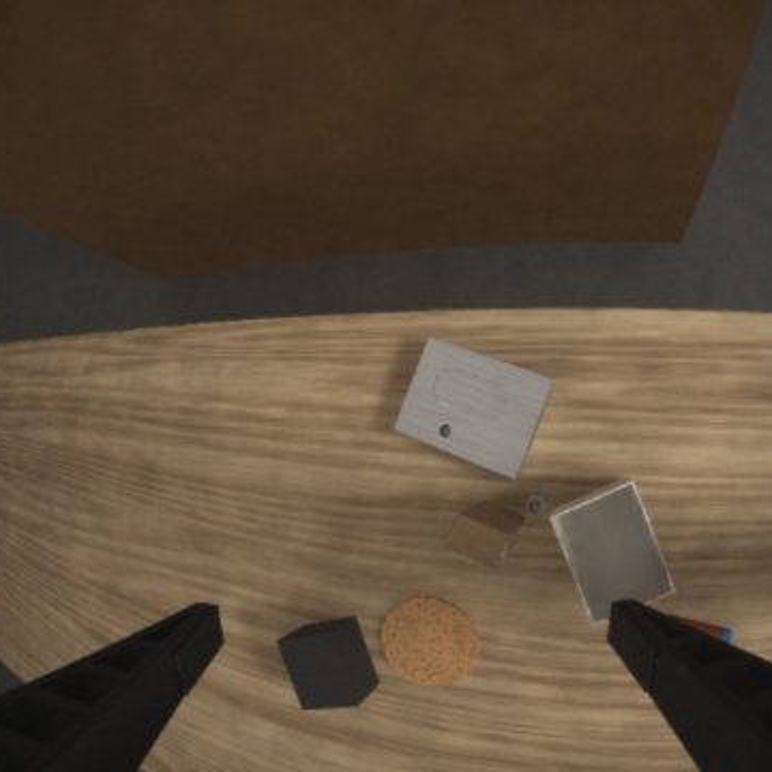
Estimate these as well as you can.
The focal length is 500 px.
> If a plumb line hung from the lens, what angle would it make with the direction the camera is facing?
~23 degrees
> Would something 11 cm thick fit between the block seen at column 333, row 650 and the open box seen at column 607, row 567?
yes
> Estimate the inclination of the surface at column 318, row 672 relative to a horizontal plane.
~0 degrees
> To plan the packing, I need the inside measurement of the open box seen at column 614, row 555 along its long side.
~9 cm
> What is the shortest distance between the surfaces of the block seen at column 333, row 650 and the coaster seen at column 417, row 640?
~2 cm
